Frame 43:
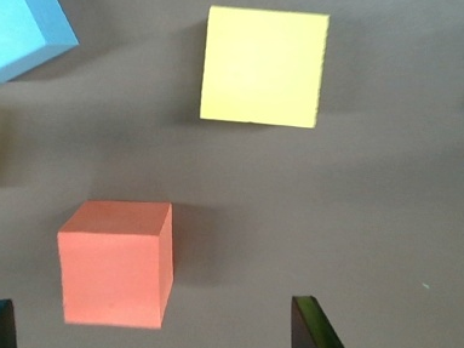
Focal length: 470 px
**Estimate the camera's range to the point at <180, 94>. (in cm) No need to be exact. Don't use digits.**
thirty-one centimetres

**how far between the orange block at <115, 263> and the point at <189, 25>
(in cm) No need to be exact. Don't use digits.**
sixteen centimetres

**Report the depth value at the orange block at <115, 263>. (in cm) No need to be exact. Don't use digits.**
twenty-eight centimetres

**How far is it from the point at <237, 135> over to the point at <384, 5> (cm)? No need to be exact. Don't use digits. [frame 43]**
twelve centimetres

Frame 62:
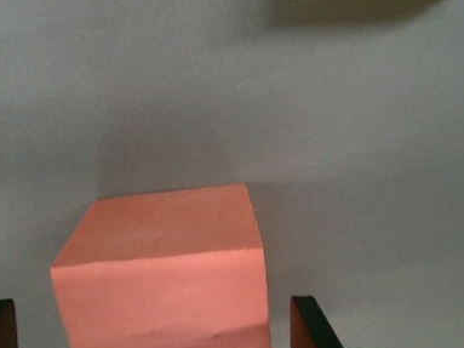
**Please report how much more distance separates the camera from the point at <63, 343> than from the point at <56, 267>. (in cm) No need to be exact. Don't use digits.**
seven centimetres

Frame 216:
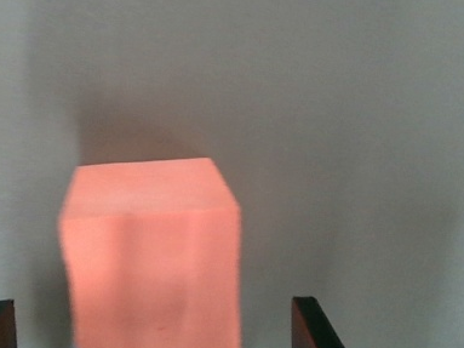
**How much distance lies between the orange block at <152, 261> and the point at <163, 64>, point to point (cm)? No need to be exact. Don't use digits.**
nine centimetres

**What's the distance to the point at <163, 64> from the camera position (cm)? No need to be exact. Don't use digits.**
twenty centimetres

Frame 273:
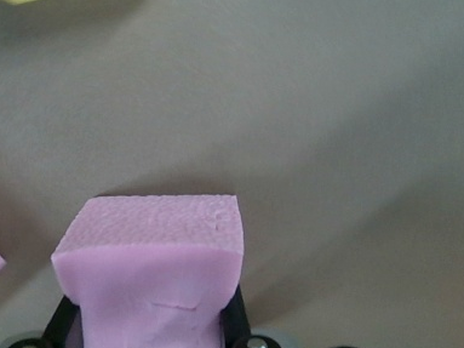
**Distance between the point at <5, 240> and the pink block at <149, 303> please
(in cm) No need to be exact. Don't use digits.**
nine centimetres

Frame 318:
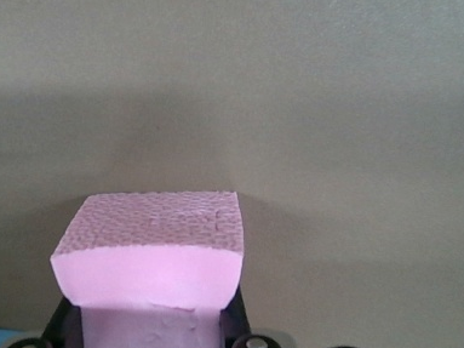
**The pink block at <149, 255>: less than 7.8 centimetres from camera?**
no

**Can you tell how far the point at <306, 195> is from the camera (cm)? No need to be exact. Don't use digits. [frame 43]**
thirty-three centimetres

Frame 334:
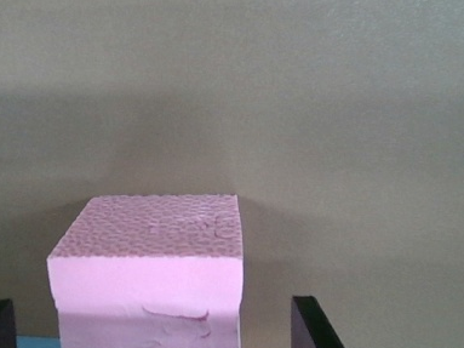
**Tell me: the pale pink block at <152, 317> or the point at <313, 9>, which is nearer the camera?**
the pale pink block at <152, 317>

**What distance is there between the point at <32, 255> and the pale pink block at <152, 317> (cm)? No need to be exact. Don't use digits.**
nine centimetres

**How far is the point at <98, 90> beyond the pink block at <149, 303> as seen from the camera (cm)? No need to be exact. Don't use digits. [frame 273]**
five centimetres

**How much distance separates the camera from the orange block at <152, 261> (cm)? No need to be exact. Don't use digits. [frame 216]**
sixteen centimetres

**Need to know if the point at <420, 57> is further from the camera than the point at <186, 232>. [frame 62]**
yes

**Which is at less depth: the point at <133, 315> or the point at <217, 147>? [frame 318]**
the point at <133, 315>

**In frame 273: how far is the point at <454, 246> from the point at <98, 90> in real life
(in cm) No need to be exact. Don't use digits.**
sixteen centimetres

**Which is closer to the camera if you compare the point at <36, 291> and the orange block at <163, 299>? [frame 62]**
the orange block at <163, 299>

